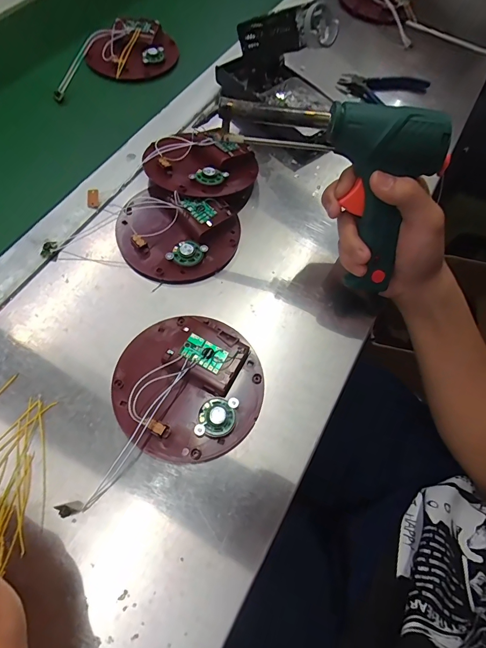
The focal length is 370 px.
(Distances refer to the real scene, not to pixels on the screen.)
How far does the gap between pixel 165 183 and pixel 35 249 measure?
0.14m

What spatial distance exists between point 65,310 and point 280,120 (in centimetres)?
24.2

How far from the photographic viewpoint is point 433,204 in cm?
28.2

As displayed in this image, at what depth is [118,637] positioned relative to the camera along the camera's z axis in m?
0.23

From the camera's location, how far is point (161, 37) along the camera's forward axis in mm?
521

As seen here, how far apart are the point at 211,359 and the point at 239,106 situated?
0.19m

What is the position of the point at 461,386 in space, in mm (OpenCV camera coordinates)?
(235, 68, 392)

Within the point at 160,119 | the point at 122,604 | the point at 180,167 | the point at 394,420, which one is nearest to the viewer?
the point at 122,604

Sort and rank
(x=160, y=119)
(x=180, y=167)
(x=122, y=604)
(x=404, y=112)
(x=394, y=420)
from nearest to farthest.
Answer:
(x=122, y=604)
(x=404, y=112)
(x=180, y=167)
(x=160, y=119)
(x=394, y=420)

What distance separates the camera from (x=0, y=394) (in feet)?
0.98

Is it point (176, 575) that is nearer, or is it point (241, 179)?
point (176, 575)

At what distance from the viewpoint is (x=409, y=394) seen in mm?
506

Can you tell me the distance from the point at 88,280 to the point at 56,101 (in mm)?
287

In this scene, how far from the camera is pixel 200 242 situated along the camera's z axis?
36.0 centimetres

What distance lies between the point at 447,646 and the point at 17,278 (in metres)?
0.46

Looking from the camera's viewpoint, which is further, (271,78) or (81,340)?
(271,78)

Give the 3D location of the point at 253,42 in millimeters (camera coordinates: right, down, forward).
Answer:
(13, -333, 440)

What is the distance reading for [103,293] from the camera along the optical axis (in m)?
0.34

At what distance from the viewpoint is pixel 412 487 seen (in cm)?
45.8

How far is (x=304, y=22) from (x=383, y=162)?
215 millimetres

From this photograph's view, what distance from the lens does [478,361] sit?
37.8 cm

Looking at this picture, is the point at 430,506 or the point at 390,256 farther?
the point at 430,506

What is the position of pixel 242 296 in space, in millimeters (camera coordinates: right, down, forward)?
(-1, -38, 510)
